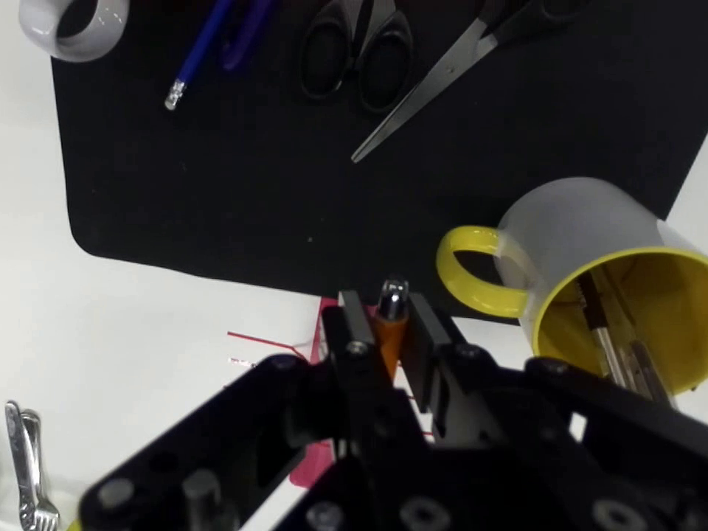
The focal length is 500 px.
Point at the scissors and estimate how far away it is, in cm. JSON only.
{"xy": [377, 57], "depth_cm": 27.1}
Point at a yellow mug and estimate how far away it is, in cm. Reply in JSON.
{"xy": [574, 227], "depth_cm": 23.8}
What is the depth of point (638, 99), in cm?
26.2
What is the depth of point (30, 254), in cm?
37.8
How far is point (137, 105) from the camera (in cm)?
30.9
